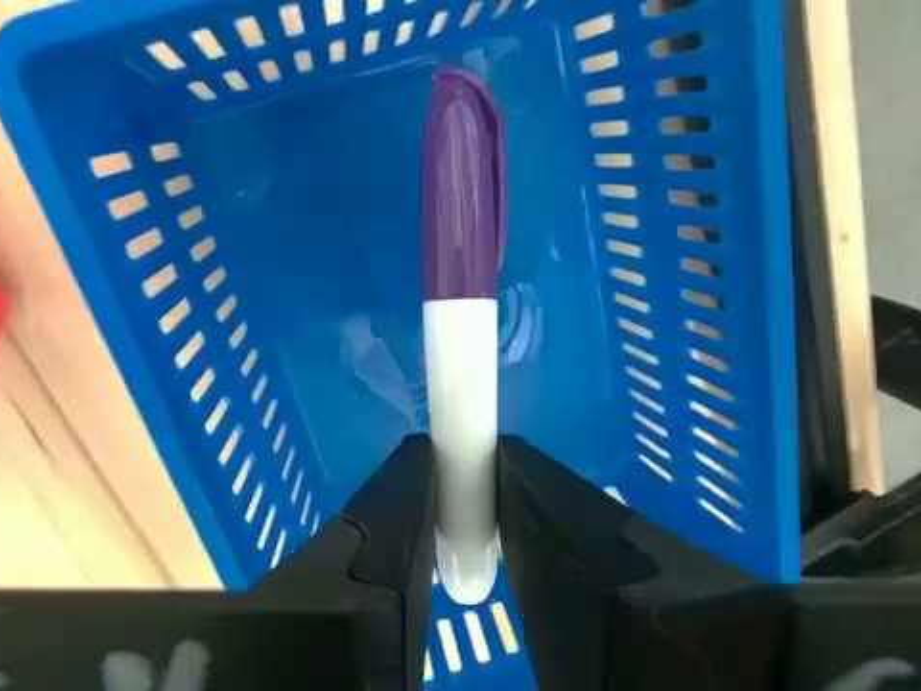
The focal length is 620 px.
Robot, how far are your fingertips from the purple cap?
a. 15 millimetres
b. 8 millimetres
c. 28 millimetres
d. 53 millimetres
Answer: d
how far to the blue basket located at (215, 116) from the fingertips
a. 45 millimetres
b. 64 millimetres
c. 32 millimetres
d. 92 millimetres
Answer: d
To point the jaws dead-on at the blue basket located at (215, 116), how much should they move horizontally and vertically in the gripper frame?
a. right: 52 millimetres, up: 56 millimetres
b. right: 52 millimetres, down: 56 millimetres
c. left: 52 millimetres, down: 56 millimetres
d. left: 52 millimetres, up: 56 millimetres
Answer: d
